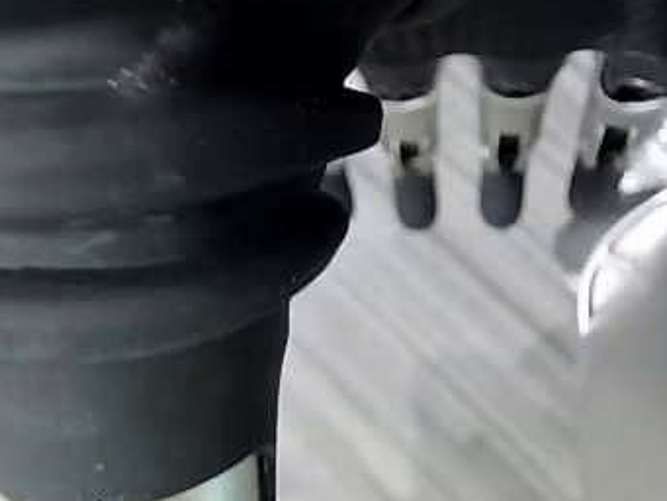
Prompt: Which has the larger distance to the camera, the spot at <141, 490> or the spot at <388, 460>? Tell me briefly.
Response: Looks like the spot at <388, 460>.

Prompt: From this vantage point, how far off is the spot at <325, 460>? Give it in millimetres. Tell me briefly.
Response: Depth: 663 mm.

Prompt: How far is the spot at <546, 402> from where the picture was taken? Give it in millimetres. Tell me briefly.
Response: Estimated at 561 mm.

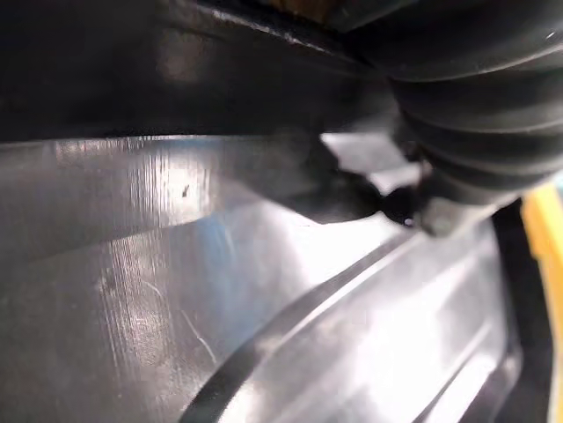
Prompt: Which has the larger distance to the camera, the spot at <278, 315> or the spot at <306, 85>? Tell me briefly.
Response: Looks like the spot at <278, 315>.

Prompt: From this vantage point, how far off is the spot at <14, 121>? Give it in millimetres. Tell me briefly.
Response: Depth: 52 mm.

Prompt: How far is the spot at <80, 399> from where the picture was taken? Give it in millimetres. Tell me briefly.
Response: Estimated at 61 mm.

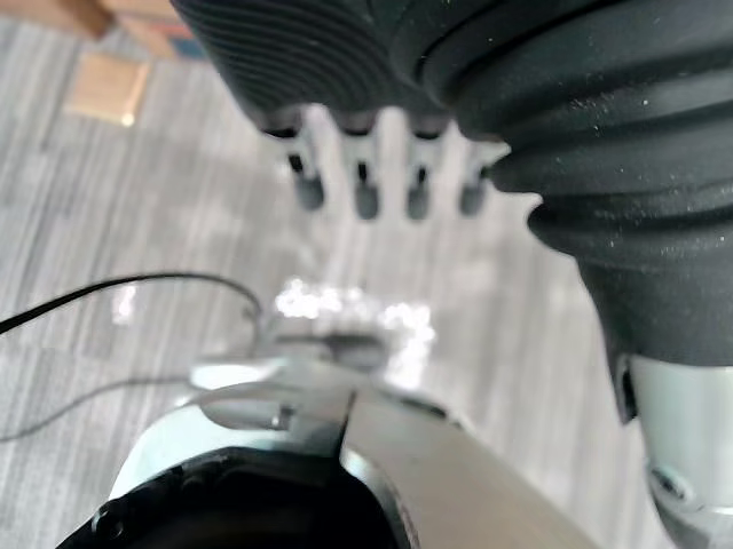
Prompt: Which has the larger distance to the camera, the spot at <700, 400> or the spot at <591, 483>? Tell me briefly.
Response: Looks like the spot at <591, 483>.

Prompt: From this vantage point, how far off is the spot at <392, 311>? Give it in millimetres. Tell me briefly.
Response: Depth: 574 mm.

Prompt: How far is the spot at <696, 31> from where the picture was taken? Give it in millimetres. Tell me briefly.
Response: Estimated at 48 mm.

